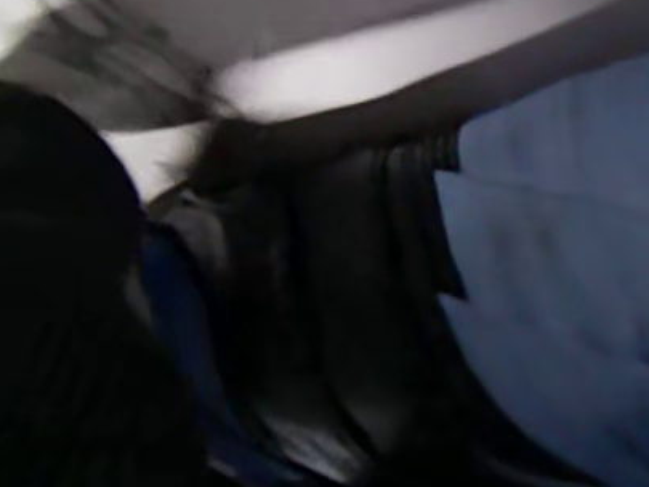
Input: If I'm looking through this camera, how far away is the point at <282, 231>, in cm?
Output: About 10.0 cm.
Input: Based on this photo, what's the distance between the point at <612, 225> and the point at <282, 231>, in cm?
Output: roughly 3.9 cm
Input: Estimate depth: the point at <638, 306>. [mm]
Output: The point at <638, 306> sits about 72 mm away.
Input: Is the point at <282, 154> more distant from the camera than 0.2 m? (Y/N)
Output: N
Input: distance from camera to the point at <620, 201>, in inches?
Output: Maybe 2.9 in.
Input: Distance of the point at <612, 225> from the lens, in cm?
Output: I'd estimate 7.4 cm.
